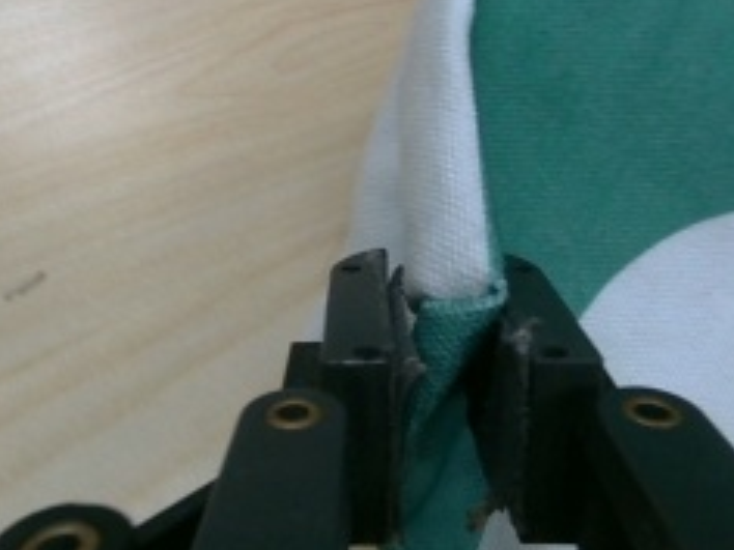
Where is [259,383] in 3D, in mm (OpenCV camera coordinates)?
(-21, 21, 131)

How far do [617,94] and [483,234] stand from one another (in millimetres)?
98

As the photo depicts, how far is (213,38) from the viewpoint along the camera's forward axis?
17.9 centimetres

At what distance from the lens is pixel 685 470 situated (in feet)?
0.194

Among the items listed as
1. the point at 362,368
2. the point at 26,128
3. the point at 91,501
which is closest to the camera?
the point at 362,368

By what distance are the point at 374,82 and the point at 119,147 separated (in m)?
0.066

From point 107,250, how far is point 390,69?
0.282 ft

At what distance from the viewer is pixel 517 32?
16.0cm

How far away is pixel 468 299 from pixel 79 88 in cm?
12.6

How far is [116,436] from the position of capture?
0.408 ft

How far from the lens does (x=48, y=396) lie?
0.417 feet

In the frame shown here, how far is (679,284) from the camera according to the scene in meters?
0.157

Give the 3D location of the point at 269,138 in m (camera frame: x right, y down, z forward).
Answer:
(-0.024, -0.033, 0.162)

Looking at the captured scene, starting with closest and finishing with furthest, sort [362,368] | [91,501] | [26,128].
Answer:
[362,368]
[91,501]
[26,128]

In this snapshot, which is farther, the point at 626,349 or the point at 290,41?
the point at 290,41

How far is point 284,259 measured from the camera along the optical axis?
5.70 inches

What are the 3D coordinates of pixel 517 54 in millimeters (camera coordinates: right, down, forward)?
(36, -53, 160)

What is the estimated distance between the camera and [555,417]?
2.88 inches

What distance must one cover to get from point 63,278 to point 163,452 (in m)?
0.043

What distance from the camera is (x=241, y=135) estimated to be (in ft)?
0.532

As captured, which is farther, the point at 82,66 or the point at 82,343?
the point at 82,66

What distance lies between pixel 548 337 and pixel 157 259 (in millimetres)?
93
